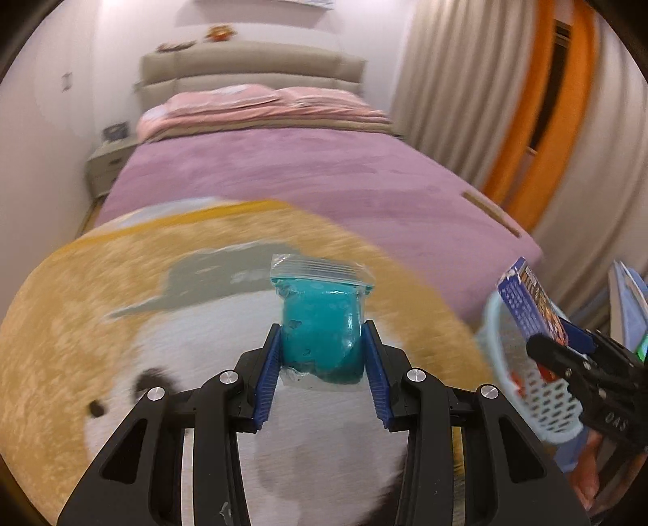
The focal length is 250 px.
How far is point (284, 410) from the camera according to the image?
146 mm

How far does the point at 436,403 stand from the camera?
0.063 m

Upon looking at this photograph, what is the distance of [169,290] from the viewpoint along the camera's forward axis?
7.51 inches

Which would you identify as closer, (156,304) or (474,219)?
(156,304)

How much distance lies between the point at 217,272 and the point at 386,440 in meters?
0.196

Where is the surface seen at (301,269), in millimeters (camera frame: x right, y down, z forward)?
(-12, 0, 126)

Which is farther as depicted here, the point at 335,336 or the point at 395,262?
the point at 395,262

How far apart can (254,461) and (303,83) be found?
222.8 centimetres

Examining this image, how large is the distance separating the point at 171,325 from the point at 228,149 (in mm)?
997

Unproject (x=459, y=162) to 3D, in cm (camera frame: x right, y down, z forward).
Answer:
(110.1, -86.9, 168.7)

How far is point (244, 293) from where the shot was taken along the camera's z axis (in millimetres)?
204

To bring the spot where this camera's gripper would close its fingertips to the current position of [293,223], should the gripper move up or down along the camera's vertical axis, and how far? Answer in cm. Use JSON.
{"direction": "up", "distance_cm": 8.6}

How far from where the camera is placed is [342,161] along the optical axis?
100.2 cm

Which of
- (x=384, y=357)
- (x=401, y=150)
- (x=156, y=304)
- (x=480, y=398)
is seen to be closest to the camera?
(x=480, y=398)

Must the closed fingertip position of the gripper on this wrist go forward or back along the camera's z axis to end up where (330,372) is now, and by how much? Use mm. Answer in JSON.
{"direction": "back", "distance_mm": 24}

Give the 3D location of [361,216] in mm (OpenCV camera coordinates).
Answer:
(105, -148, 690)

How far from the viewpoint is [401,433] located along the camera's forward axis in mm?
141

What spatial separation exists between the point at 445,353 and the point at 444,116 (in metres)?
2.200

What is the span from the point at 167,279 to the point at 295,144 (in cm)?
107.1

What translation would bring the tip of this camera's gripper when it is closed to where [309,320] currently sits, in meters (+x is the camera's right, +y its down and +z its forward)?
(-0.007, -0.012, -0.020)

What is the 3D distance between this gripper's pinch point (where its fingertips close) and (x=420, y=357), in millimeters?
104

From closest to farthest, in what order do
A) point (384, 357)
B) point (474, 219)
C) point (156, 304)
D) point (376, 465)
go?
point (384, 357) < point (376, 465) < point (156, 304) < point (474, 219)

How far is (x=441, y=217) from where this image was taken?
2.603ft

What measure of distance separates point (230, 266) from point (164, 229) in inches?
4.10

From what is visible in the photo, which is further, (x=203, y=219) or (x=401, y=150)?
(x=401, y=150)

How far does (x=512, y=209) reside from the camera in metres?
1.404

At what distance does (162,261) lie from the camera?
8.25 inches
